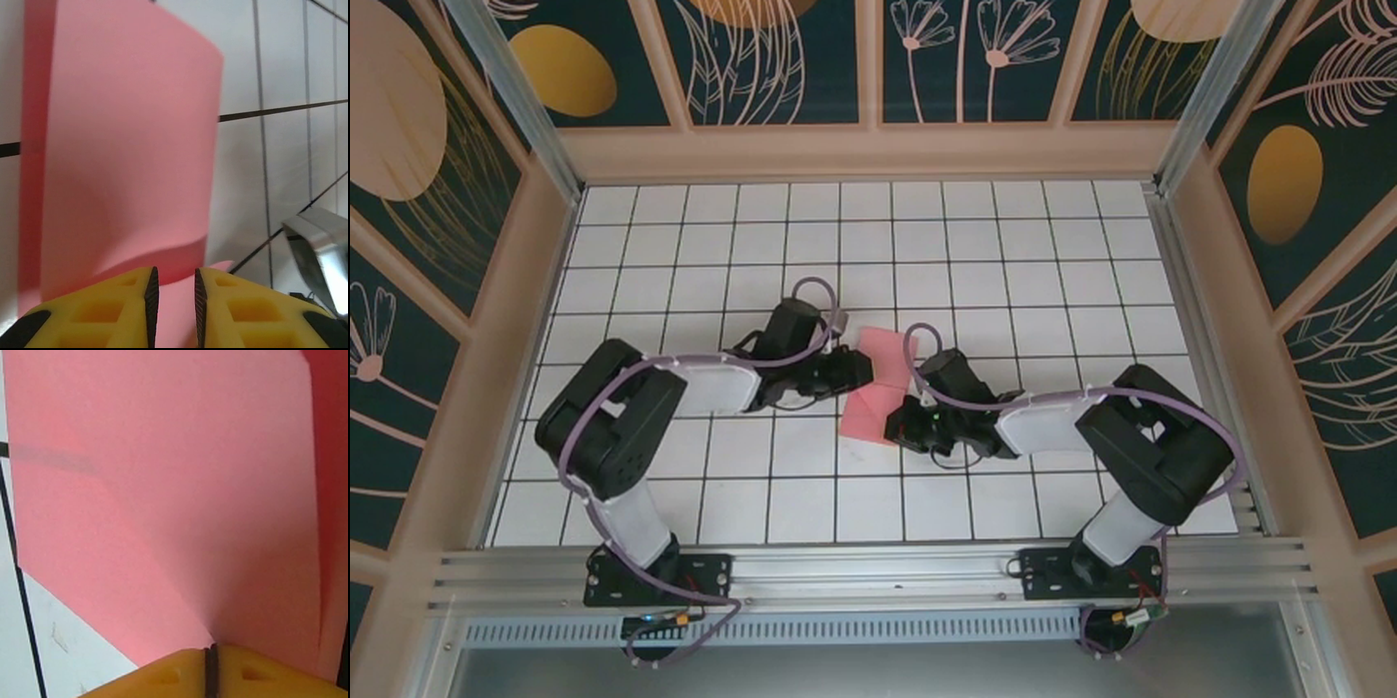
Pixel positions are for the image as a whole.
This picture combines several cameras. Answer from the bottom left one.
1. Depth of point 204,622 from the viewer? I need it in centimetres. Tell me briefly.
The distance from the camera to point 204,622 is 9.4 centimeters.
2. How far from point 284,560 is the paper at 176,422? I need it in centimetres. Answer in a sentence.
The distance from the paper at 176,422 to point 284,560 is 2.7 centimeters.
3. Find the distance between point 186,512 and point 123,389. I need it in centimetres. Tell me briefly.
From point 186,512 to point 123,389 it is 2.3 centimeters.
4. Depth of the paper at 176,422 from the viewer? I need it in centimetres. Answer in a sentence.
Seen from the camera, the paper at 176,422 lies at a depth of 8.2 centimeters.
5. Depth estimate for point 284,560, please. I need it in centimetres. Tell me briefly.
The camera depth at point 284,560 is 7.6 centimeters.
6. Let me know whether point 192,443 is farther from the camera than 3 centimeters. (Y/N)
Y.
